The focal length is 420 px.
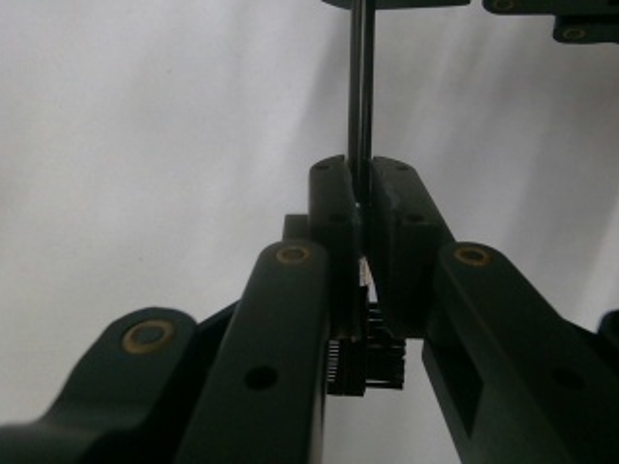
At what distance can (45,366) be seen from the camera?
156mm

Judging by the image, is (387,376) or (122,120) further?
(122,120)

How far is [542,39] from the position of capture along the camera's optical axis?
18.0 centimetres

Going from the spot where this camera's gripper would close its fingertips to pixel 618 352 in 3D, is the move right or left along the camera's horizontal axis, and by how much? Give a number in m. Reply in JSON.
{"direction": "right", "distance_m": 0.034}

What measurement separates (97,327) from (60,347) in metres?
0.014

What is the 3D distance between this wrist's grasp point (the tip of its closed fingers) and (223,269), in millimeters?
75

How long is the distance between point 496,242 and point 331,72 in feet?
0.331

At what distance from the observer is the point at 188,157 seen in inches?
6.36

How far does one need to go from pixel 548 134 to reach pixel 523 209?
1.42 inches

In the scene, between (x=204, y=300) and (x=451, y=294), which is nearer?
(x=451, y=294)

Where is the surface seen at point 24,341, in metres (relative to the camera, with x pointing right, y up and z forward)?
(-0.102, -0.039, 0.155)

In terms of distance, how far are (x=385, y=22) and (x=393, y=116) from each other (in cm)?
3.9

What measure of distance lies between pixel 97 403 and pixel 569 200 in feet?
0.652

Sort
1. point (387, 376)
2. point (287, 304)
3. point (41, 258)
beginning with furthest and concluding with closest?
point (41, 258) > point (387, 376) > point (287, 304)

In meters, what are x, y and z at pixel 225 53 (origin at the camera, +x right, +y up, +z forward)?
(-0.032, 0.069, 0.163)

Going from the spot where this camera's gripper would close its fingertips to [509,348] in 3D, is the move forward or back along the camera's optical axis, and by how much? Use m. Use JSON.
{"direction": "back", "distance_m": 0.050}

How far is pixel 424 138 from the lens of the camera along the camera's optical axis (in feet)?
0.571

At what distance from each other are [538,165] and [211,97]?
0.143 m

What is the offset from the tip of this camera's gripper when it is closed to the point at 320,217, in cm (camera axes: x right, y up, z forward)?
(-0.9, -0.1, -1.5)

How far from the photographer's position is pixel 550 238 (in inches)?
7.22

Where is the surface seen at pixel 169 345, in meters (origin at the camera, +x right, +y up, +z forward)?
(-0.020, -0.017, 0.063)

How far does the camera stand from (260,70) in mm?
164

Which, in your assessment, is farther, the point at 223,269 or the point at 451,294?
the point at 223,269

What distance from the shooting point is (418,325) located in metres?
0.090

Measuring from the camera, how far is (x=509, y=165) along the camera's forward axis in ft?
0.589

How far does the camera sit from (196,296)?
16.3cm

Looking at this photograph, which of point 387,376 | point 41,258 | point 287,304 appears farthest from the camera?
point 41,258
